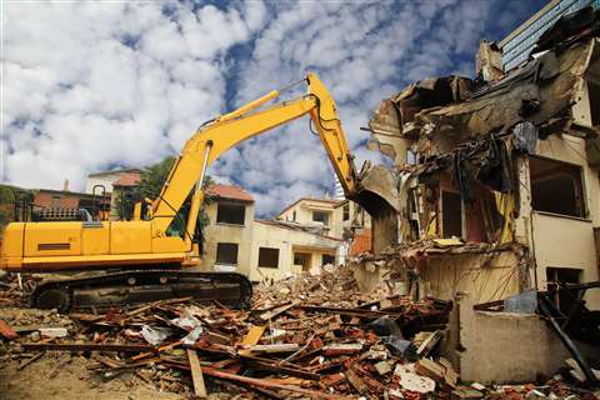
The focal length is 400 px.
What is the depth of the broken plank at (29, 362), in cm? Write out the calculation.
Endpoints: (17, 369), (45, 351)
True span ≈ 46.9 cm
Span in the image = √((45 - 17)² + (369 - 351)²) = 33 px
Depth = focal length × true span / span in the image = 400 × 46.9 / 33 = 568.5 cm
